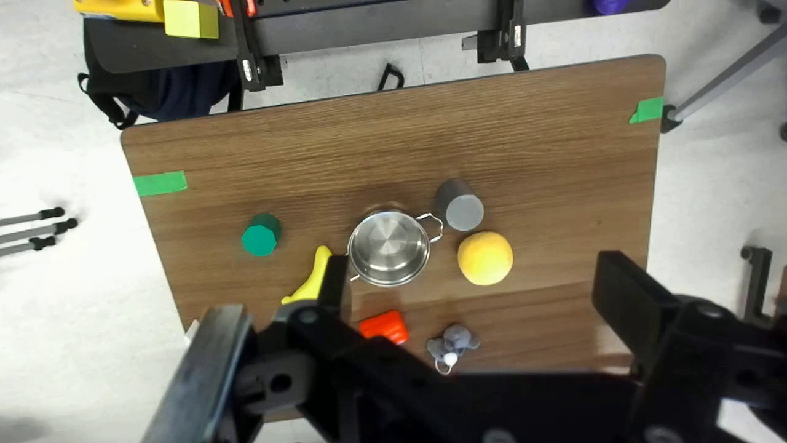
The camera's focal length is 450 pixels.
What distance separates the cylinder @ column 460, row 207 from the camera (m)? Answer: 0.498 metres.
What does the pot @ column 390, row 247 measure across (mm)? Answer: 102 millimetres.
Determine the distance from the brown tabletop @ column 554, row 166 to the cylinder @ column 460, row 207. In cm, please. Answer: 14.7 centimetres.
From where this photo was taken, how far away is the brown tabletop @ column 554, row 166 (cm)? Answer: 55.7 centimetres.
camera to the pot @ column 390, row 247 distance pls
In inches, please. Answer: 22.8 inches.
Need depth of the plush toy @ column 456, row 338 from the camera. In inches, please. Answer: 24.0 inches.
